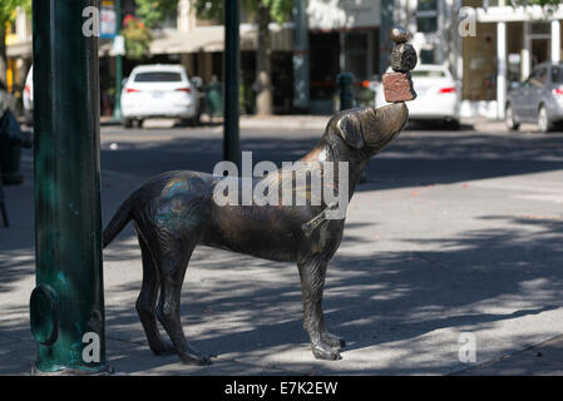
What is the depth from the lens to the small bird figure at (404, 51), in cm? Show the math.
Opposite edges: (401, 26), (401, 72)
Actual size across the view ≈ 22.9 cm
Size in pixels = 72 - 26 = 46 px
Focal length ≈ 1010 px
Depth = focal length · actual size / size in pixels = 1010 · 22.9 / 46 = 502.8 cm
